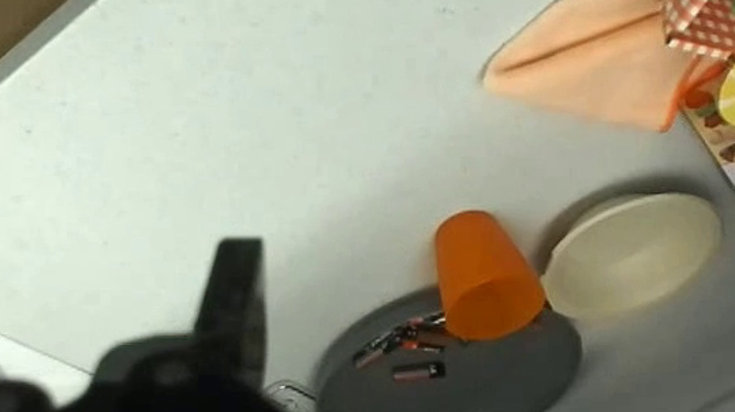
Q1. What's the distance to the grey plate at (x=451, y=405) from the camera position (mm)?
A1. 961

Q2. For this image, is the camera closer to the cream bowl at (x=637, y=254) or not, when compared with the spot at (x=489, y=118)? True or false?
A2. False

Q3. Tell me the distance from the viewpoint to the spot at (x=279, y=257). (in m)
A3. 0.805

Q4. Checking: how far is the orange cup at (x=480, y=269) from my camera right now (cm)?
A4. 78.7

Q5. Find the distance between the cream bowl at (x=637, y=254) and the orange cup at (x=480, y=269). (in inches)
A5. 6.6

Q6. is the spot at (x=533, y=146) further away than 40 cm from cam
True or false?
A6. True

